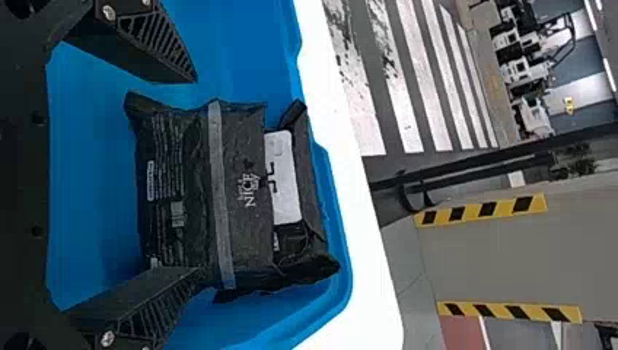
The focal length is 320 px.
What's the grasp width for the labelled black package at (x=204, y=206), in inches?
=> 3.1 inches
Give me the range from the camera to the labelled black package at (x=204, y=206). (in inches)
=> 7.4 inches
